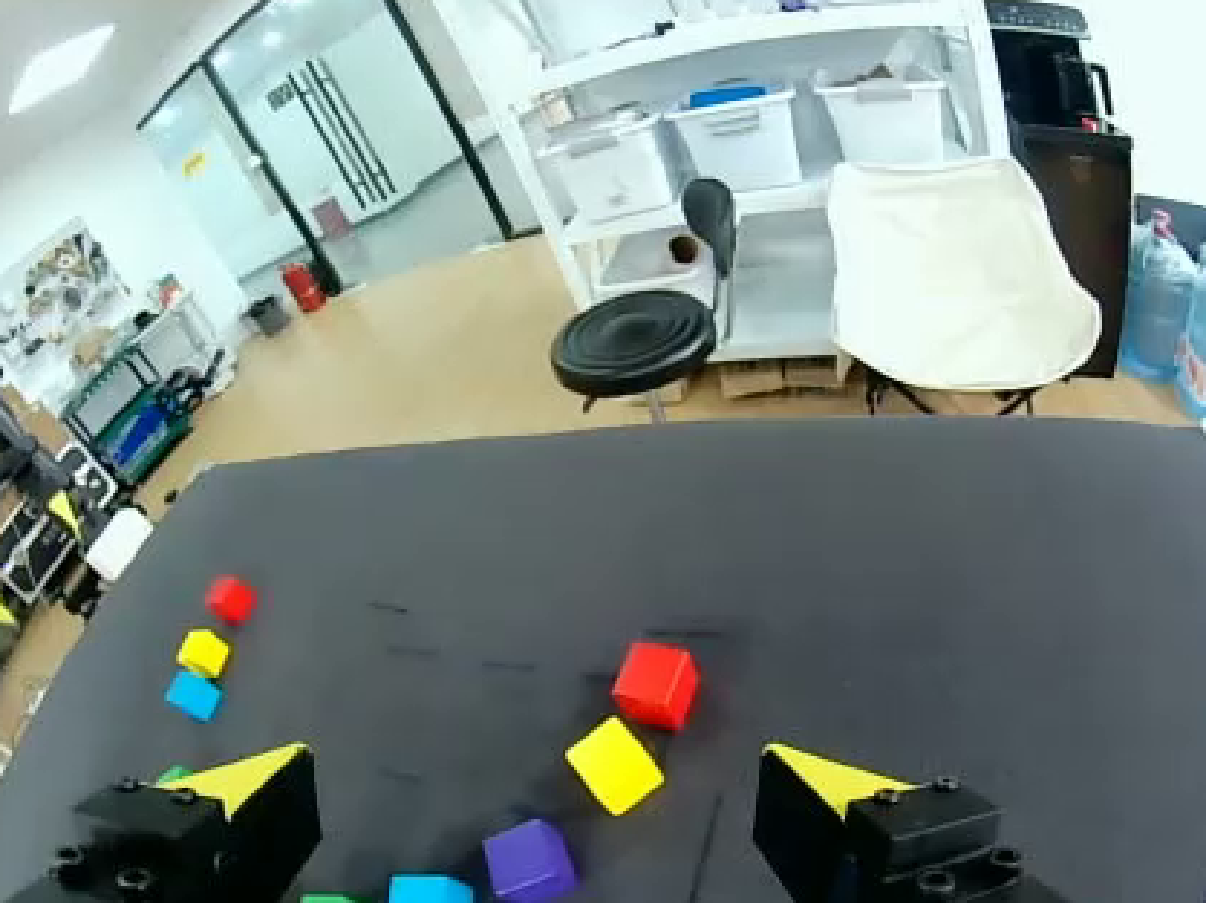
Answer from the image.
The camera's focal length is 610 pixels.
Input: Tell me how wide the red cube at (659,679) is. Use mm. Format: JSON
Output: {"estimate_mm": 38}
Input: What's the distance to the purple cube at (529,864) from the camera position in mm? Format: JSON
Output: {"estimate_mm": 237}
Input: Along the viewing direction, how far away is the red cube at (659,679) in mm? Format: JSON
Output: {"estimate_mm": 281}
Input: need distance the red cube at (659,679) to the purple cube at (529,864)
Use mm. Format: JSON
Output: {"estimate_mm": 105}
